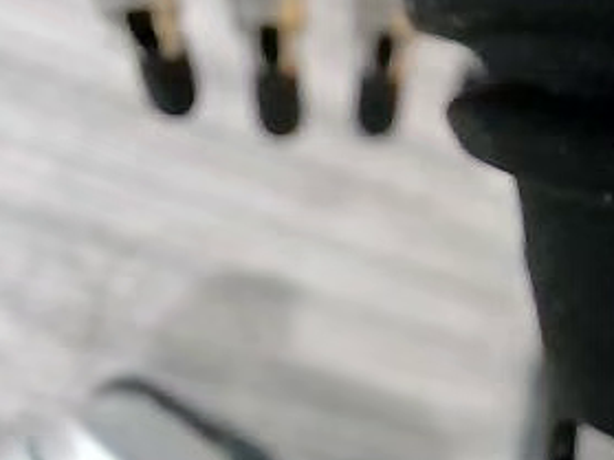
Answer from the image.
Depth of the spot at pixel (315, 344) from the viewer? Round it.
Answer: About 0.58 metres from the camera.
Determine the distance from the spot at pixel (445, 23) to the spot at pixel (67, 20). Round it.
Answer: I'd say 0.57 metres.
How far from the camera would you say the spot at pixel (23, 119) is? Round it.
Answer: That's 0.54 metres.
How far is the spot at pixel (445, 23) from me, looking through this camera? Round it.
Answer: I'd estimate 0.07 metres.
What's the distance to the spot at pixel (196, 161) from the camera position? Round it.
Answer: It's 0.59 metres away.
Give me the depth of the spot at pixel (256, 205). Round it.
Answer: I'd say 0.60 metres.
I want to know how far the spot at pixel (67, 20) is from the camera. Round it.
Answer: That's 0.58 metres.
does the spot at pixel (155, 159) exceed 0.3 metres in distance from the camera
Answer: Yes
